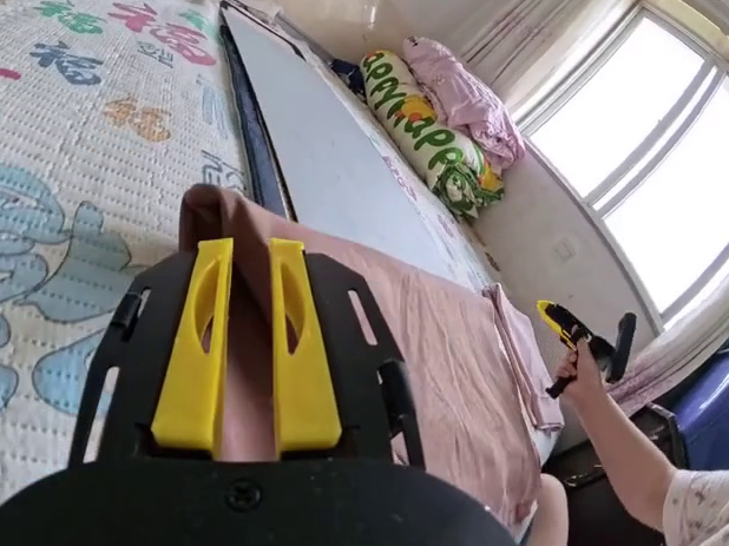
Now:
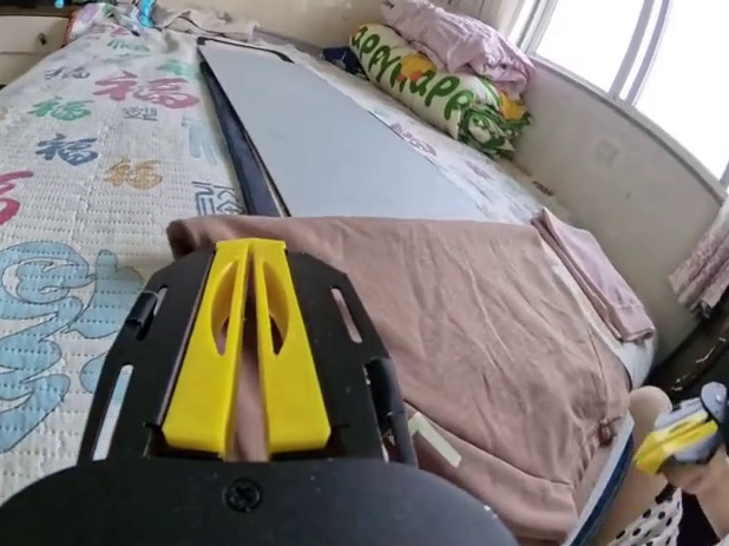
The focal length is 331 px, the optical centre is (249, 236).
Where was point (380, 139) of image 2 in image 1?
[374, 168]
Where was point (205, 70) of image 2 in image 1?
[226, 34]
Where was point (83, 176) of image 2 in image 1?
[79, 100]
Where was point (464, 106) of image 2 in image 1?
[450, 162]
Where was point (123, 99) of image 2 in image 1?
[139, 31]
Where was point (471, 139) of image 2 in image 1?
[443, 194]
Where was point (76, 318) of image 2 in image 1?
[36, 288]
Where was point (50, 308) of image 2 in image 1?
[3, 263]
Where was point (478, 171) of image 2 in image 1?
[446, 228]
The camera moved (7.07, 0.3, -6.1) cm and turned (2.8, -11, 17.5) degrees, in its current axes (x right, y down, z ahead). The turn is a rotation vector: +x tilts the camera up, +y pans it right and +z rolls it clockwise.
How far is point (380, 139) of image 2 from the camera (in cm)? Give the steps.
Match in image 1: (374, 168)
Lens distortion: too large to triangulate
Depth by eye ≈ 82.7 cm
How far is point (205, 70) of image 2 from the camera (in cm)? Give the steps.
Match in image 1: (226, 34)
Lens distortion: too large to triangulate
Depth by eye ≈ 97.8 cm
